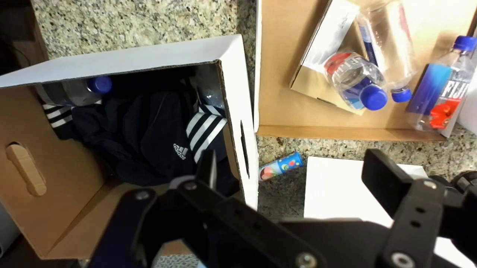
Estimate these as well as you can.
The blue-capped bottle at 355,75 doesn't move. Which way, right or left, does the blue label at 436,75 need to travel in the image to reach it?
Left
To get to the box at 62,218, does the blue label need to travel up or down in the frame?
Down
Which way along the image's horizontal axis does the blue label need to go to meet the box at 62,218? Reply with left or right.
Left
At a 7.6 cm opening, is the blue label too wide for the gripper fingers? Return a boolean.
False
